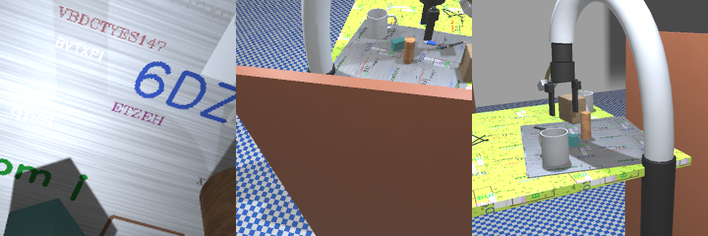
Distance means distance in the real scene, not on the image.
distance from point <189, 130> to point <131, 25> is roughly 2 in
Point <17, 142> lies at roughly 8 in from the camera.
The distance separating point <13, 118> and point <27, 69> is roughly 1 in.
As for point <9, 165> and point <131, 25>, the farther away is point <9, 165>.
